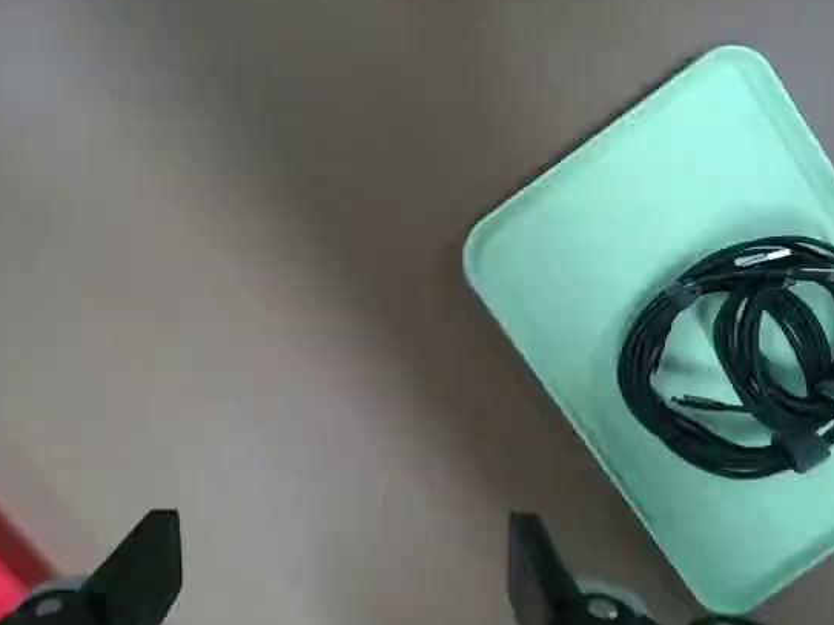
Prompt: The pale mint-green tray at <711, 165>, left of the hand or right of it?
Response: right

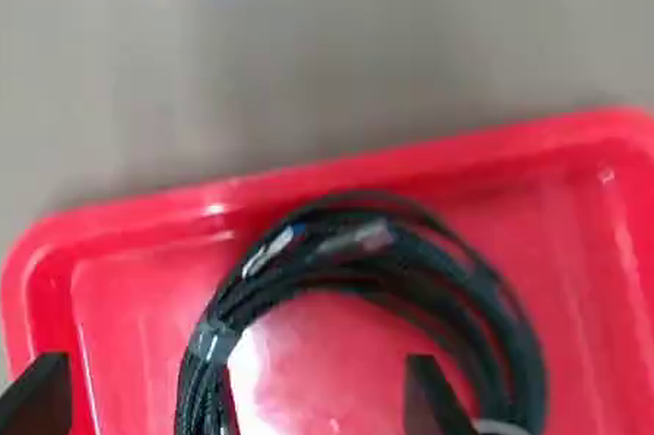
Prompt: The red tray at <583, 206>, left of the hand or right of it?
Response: right

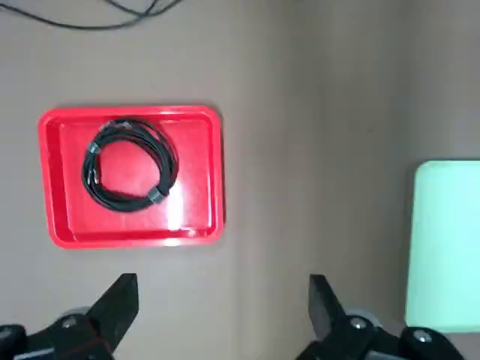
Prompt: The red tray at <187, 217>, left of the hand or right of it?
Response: left

